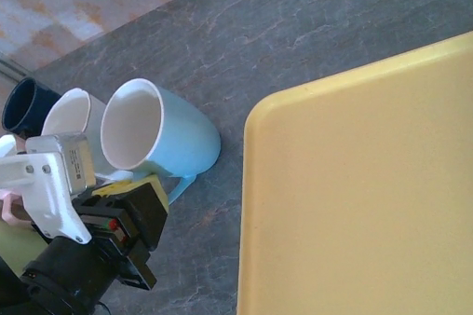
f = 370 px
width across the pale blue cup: 0.12 m
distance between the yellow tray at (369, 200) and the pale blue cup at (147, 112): 0.22 m
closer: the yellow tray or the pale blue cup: The yellow tray
